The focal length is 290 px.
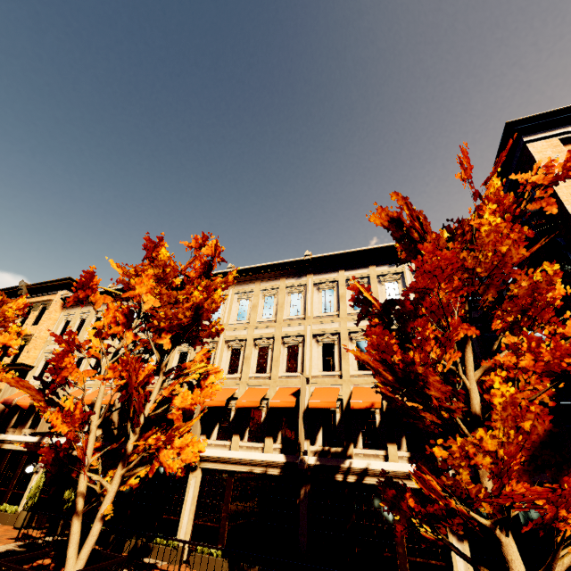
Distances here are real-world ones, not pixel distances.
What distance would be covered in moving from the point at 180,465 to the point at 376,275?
454 inches

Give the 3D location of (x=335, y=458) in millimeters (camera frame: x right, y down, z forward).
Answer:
(1951, 6803, 11250)

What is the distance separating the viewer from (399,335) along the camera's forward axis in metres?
6.65

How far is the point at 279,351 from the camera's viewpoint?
14.3 metres

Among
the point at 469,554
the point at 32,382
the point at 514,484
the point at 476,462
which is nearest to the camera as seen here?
the point at 514,484

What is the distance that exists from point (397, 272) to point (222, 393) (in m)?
10.5

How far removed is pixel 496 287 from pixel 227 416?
12141mm

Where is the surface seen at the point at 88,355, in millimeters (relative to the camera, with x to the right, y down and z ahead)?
(-6869, 2445, 9969)

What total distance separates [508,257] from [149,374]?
9506 millimetres

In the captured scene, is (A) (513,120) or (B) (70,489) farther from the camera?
(B) (70,489)

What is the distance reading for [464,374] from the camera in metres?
6.26

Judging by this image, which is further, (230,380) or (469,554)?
(230,380)

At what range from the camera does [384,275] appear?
14.7 m

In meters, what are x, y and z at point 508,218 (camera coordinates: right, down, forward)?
(4.53, -1.37, 5.81)

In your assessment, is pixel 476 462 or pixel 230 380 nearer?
pixel 476 462

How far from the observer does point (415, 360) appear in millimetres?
5375

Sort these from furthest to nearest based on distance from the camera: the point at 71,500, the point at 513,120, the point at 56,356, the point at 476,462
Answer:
the point at 71,500 > the point at 513,120 > the point at 56,356 > the point at 476,462

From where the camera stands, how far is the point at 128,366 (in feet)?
27.4

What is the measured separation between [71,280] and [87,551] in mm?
21535

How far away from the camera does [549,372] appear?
16.2 ft

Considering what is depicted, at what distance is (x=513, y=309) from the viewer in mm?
6059

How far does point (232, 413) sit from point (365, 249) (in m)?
10.5

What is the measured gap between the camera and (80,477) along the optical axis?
7.96m
